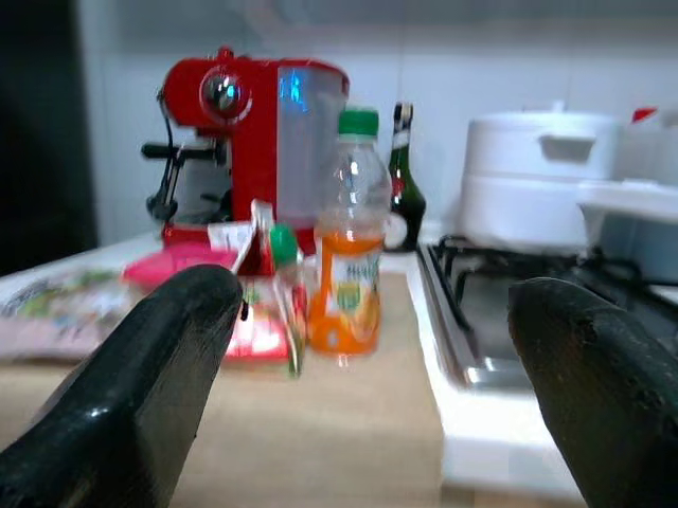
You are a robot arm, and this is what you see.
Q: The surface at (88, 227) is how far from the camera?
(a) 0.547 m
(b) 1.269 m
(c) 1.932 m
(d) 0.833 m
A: (d)
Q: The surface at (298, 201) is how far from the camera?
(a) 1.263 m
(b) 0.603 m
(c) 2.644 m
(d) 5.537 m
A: (b)
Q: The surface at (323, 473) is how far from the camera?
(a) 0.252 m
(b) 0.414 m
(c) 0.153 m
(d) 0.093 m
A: (a)
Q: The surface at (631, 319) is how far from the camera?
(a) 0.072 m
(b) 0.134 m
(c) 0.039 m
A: (a)
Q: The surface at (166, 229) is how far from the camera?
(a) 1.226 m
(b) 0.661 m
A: (b)
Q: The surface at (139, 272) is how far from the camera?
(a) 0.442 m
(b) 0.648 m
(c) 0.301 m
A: (c)
